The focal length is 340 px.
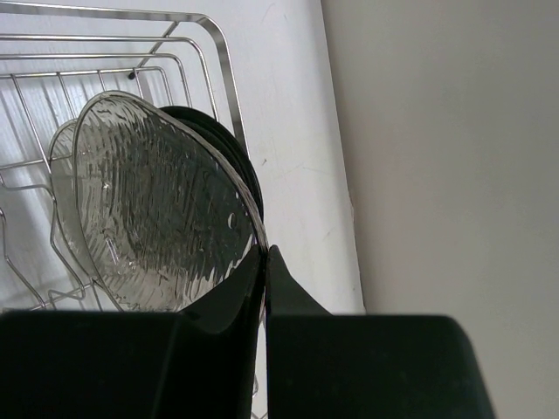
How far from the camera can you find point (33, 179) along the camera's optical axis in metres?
0.28

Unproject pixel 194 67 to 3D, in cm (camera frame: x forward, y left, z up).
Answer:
(37.0, 9.3, 16.0)

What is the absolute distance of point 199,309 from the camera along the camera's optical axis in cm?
7.8

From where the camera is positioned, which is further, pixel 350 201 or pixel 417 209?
pixel 350 201

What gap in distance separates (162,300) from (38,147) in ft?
0.62

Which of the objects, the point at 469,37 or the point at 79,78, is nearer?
the point at 79,78

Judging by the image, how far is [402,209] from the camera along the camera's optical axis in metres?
0.54

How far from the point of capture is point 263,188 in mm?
450

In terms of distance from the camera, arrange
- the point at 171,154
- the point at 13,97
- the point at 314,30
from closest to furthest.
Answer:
the point at 171,154 → the point at 13,97 → the point at 314,30

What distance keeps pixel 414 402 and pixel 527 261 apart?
0.50 meters

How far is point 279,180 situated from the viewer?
0.47 m

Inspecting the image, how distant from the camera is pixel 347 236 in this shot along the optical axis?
590mm

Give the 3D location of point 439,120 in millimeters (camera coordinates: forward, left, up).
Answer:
(448, -211, 124)

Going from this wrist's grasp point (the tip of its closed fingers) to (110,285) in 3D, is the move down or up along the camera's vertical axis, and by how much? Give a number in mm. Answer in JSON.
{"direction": "down", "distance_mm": 28}

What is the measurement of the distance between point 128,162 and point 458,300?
1.676ft

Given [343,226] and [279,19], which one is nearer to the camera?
[279,19]

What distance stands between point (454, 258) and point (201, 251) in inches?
17.43

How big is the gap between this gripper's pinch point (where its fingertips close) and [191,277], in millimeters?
52

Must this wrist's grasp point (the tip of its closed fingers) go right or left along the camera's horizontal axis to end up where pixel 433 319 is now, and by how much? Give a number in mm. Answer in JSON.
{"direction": "right", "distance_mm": 22}

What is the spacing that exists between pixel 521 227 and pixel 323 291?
0.940 feet

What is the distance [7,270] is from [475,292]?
55.4 centimetres

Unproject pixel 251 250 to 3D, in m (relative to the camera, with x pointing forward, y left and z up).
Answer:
(0.133, 0.011, -0.014)

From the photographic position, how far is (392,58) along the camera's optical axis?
46.4 centimetres

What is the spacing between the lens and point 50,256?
0.954 feet

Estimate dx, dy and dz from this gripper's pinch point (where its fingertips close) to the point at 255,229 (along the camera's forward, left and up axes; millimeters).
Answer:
(2, 4, 10)

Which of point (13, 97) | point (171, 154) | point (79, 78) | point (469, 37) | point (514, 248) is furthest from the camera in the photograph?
point (514, 248)

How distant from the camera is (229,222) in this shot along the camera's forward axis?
16.0cm
